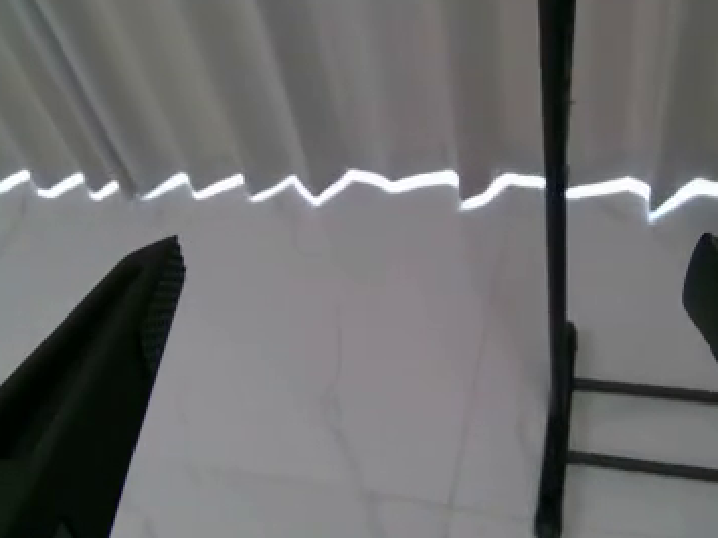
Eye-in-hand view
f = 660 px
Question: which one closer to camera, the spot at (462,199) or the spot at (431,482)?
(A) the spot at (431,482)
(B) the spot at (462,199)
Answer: A

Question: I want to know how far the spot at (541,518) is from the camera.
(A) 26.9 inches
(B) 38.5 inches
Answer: B

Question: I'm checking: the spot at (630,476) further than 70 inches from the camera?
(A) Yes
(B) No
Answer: B

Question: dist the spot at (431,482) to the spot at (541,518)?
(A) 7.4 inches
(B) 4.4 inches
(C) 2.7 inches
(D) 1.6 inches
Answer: A

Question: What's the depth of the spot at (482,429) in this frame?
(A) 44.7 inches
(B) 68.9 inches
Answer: A

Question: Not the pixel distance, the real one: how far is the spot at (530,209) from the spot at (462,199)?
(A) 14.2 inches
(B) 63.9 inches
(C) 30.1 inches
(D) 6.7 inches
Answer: D

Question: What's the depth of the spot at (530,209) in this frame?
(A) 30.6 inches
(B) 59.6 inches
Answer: B

